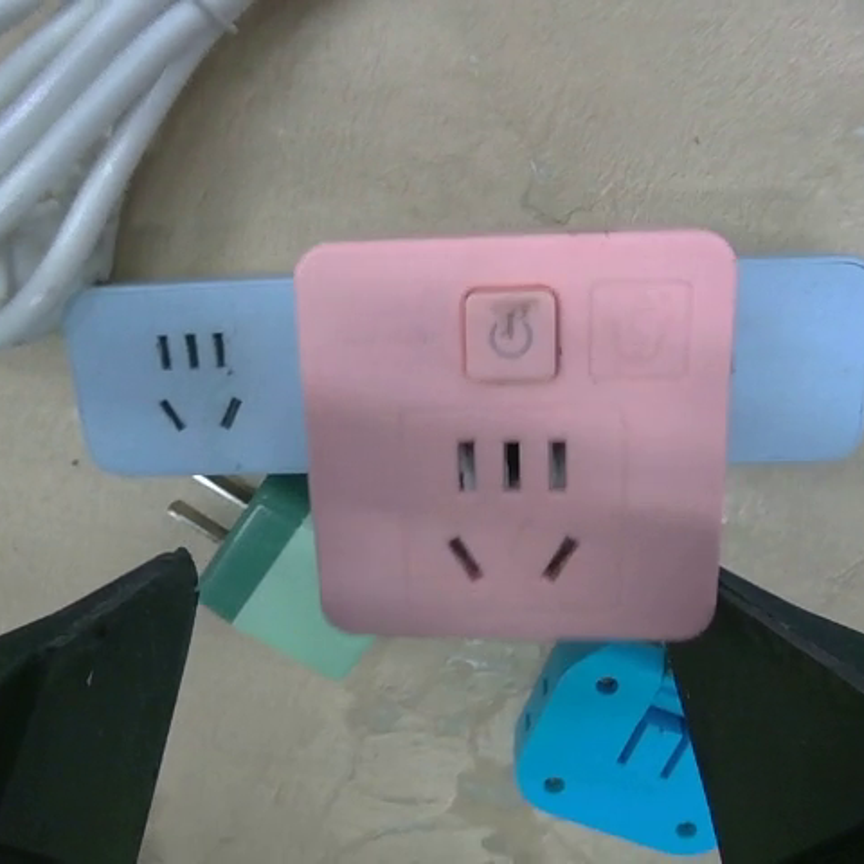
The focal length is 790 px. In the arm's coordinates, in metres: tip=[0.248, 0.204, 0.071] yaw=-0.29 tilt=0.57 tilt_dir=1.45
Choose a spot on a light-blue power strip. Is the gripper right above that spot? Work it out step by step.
Light-blue power strip: at (182, 346)
Spot straight below the gripper: (427, 581)
Error right in the image: about -0.057 m
Error up in the image: about 0.040 m
Image right, in the arm's axes = (cos(yaw), sin(yaw)) = (cos(-0.29), sin(-0.29)) = (0.958, -0.286)
Image up, in the arm's axes = (-sin(yaw), cos(yaw)) = (0.286, 0.958)
Move = error right * image right + error up * image up = -0.057 * (0.958, -0.286) + 0.040 * (0.286, 0.958) = (-0.043, 0.055) m
New position = tip + move = (0.248, 0.204) + (-0.043, 0.055) = (0.205, 0.259) m
Distance to move = sqrt((-0.043)^2 + 0.055^2) = 0.070 m
Lined up (within 0.02 m)? 0.070 >= 0.02, so no
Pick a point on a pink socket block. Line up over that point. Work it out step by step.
Pink socket block: at (515, 359)
Spot straight below the gripper: (427, 581)
Error right in the image: about 0.016 m
Error up in the image: about 0.048 m
Image right, in the arm's axes = (cos(yaw), sin(yaw)) = (cos(-0.29), sin(-0.29)) = (0.958, -0.286)
Image up, in the arm's axes = (-sin(yaw), cos(yaw)) = (0.286, 0.958)
Move = error right * image right + error up * image up = 0.016 * (0.958, -0.286) + 0.048 * (0.286, 0.958) = (0.029, 0.041) m
New position = tip + move = (0.248, 0.204) + (0.029, 0.041) = (0.277, 0.245) m
Distance to move = sqrt(0.029^2 + 0.041^2) = 0.050 m
Lined up already (within 0.02 m)? 0.050 >= 0.02, so no
